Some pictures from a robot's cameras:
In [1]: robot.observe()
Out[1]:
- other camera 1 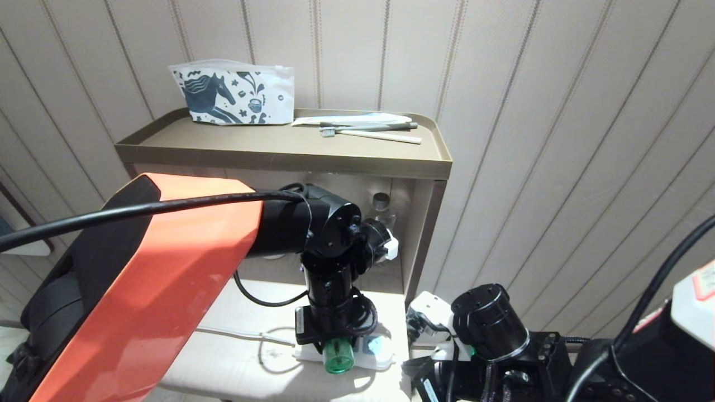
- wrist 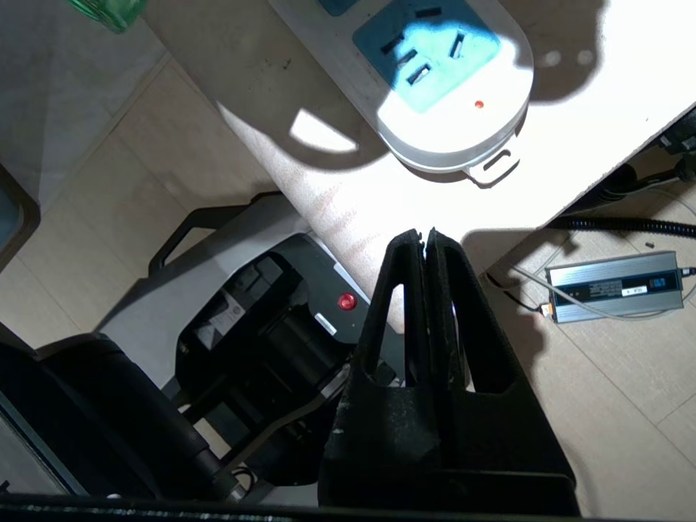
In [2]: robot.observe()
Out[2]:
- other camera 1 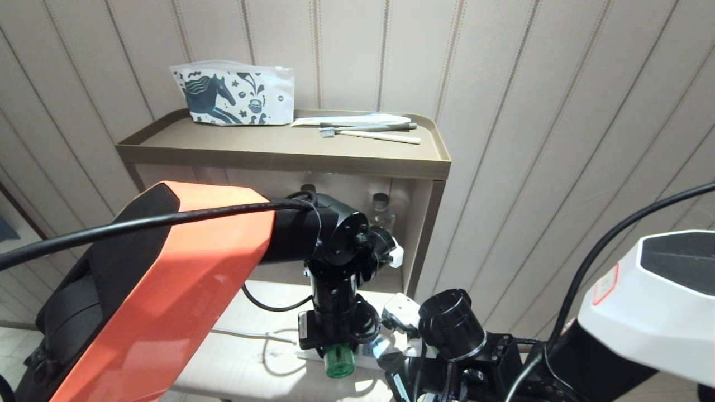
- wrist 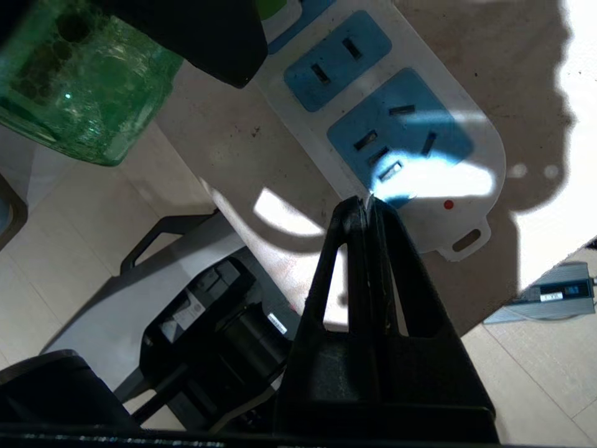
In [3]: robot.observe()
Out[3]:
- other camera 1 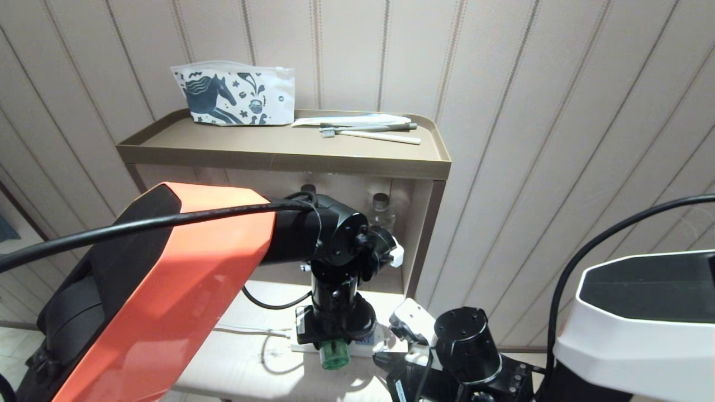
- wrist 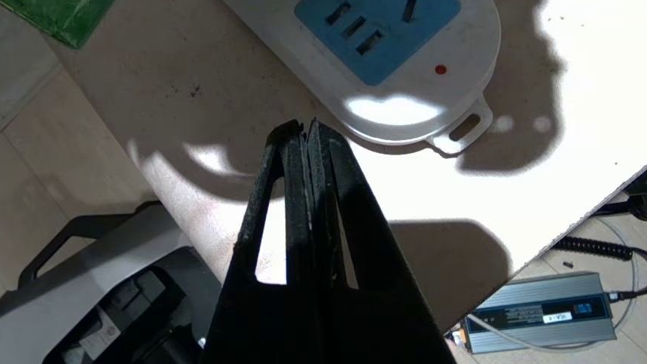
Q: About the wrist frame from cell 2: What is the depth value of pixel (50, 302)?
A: 116.4 cm
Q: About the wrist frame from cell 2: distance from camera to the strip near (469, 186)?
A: 14.1 cm
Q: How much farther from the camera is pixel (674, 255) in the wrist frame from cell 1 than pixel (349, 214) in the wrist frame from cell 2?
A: 66.8 cm
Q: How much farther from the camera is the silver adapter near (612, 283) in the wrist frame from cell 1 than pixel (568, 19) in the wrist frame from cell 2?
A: 69.2 cm
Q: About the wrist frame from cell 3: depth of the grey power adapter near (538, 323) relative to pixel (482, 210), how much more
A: 69.5 cm
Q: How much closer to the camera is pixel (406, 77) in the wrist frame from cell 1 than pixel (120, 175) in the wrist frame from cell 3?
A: 80.2 cm
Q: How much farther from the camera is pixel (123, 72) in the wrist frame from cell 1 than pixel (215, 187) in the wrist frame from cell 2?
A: 93.8 cm
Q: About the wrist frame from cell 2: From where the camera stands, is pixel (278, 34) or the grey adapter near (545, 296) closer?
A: Pixel (278, 34)
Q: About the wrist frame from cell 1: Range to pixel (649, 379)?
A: 82.5 cm
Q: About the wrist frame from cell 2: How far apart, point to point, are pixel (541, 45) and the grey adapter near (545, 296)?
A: 80.0 cm
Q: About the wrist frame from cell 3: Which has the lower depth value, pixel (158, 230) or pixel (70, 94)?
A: Pixel (158, 230)
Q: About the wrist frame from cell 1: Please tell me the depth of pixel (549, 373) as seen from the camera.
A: 87.8 cm
